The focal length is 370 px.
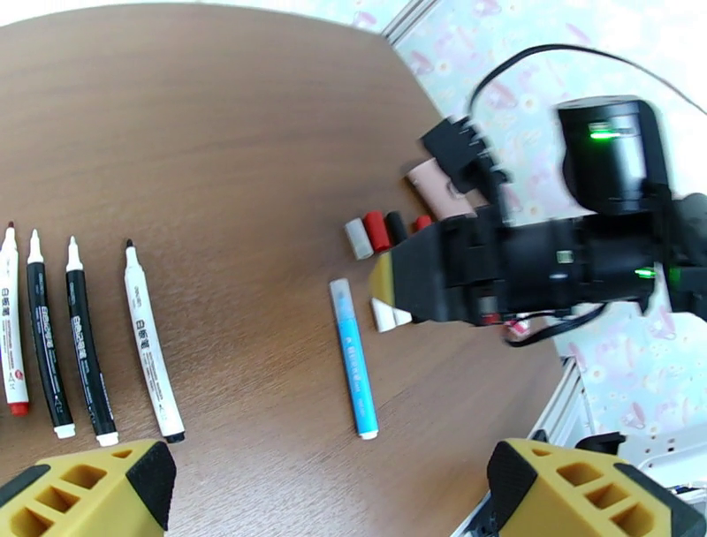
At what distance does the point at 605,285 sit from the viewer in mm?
169

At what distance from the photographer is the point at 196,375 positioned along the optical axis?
0.233 meters

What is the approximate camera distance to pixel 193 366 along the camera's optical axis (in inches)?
9.21

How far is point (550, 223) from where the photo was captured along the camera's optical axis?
0.648ft

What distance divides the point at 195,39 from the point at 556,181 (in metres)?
0.586

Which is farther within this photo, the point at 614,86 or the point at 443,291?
the point at 614,86

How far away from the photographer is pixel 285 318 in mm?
286

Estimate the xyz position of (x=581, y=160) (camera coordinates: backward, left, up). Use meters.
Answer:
(-0.155, -0.129, 0.063)

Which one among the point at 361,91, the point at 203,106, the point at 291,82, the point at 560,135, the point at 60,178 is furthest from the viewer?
the point at 361,91

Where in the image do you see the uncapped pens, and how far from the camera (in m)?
(90,354), 0.186 m

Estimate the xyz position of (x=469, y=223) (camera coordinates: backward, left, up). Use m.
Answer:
(-0.207, -0.079, 0.033)

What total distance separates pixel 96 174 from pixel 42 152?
6.0 cm

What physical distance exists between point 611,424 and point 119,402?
75.8 centimetres

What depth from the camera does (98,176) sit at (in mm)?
236

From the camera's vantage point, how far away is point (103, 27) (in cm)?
27.6

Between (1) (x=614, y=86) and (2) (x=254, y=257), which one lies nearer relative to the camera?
(2) (x=254, y=257)

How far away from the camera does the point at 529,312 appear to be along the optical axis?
0.204 metres

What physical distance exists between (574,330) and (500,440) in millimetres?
311
